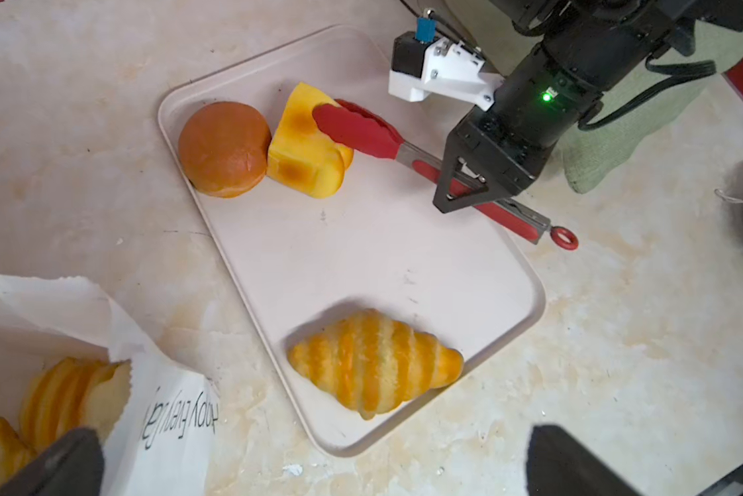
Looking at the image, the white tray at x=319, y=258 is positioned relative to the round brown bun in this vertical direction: down.
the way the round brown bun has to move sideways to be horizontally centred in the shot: right.
